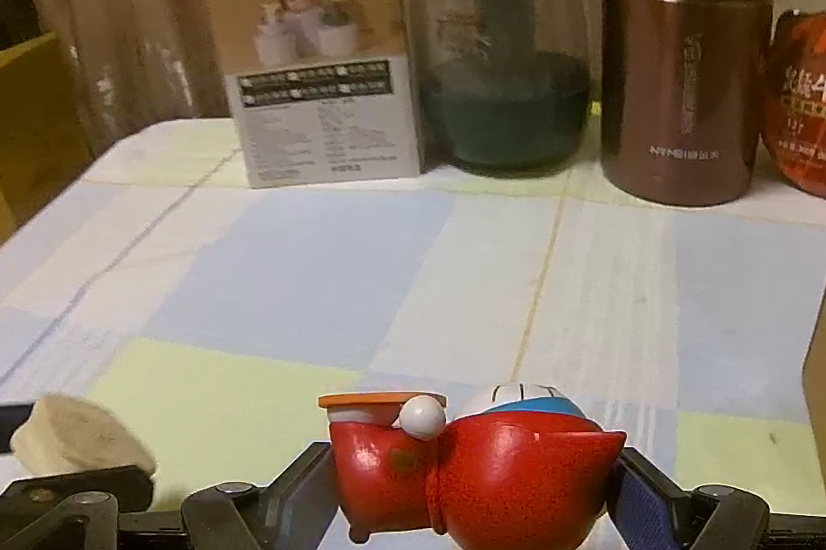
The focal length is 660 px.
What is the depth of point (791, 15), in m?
0.385
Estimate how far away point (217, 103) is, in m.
1.514
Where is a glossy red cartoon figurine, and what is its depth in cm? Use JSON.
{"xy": [512, 477], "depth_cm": 11.9}
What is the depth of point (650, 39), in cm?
36.0
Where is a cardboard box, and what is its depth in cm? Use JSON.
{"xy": [308, 0], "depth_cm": 38.1}
